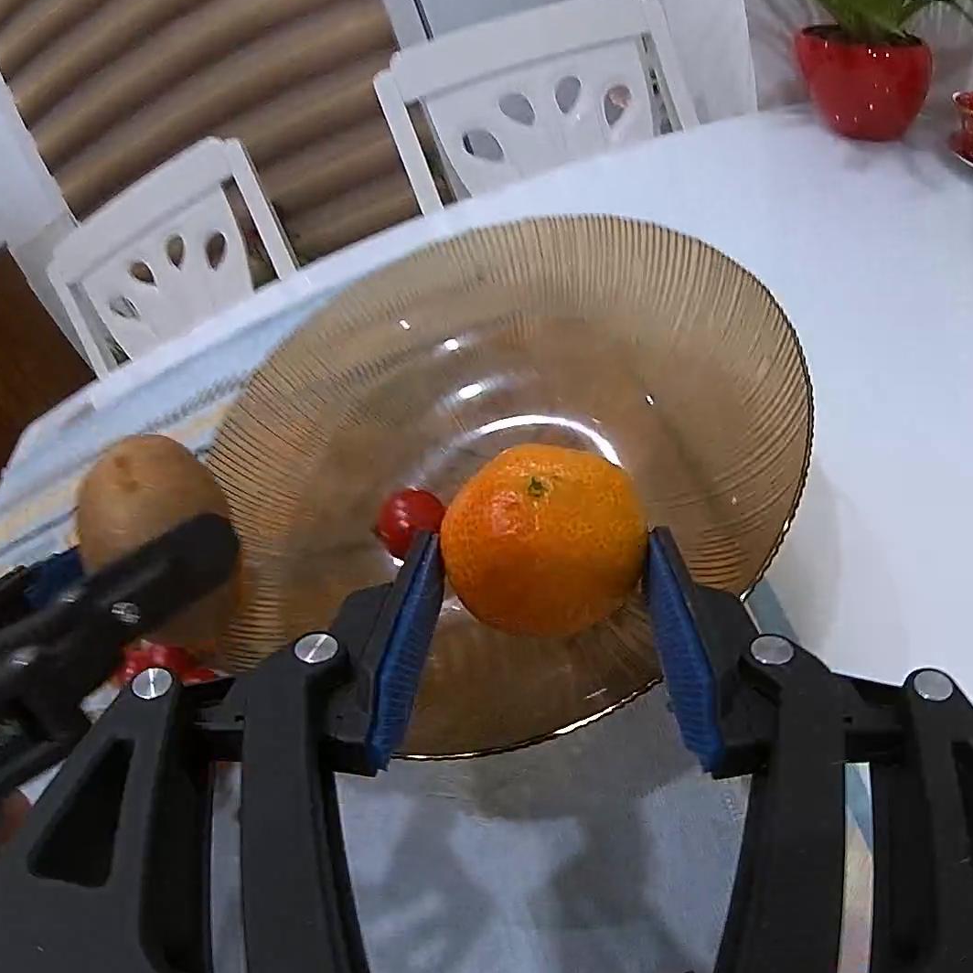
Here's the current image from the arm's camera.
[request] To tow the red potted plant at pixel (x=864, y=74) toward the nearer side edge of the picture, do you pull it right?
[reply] yes
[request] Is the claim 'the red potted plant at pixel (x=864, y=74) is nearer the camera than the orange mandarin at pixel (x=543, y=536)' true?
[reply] no
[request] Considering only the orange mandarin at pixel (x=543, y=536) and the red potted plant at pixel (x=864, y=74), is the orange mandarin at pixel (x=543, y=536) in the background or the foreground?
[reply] the foreground
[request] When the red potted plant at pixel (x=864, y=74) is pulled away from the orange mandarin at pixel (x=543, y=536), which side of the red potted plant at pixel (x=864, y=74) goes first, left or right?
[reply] right
